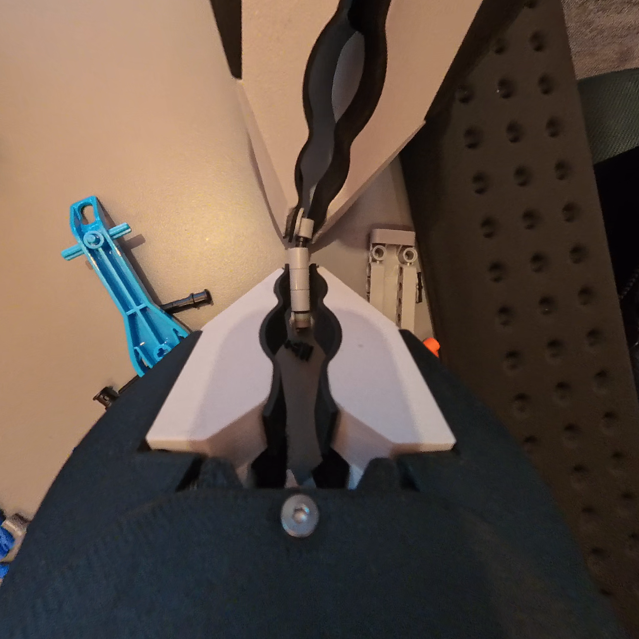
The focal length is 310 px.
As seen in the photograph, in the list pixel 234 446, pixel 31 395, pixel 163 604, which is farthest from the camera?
pixel 31 395

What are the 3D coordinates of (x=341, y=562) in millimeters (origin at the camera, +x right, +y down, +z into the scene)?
(3, 34, 47)

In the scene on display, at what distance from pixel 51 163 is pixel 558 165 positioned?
243 mm

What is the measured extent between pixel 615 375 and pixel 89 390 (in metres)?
0.258

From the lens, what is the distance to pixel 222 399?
0.073m

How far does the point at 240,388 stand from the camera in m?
0.075

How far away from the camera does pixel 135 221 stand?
138mm

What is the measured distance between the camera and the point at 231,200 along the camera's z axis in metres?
0.146

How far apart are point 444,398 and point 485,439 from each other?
0.011m

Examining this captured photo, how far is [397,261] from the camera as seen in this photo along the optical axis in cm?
16.4

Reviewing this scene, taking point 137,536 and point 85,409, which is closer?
point 137,536

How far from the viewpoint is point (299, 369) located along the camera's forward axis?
0.519 ft

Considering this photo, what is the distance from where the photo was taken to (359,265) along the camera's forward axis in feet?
0.529

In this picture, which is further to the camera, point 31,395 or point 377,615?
point 31,395

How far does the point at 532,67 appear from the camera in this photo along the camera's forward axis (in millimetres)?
151

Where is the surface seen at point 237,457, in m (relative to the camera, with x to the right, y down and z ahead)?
(-0.018, 0.030, 0.070)

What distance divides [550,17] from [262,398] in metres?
0.226

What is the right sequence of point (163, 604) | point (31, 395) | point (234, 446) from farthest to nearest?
point (31, 395) > point (234, 446) > point (163, 604)

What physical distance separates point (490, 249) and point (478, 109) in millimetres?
67

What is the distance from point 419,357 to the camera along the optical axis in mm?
86

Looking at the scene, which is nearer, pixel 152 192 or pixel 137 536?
pixel 137 536

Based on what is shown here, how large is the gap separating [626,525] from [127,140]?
0.312 metres

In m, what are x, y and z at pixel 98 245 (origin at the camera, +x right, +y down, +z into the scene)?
(-0.091, -0.031, 0.120)
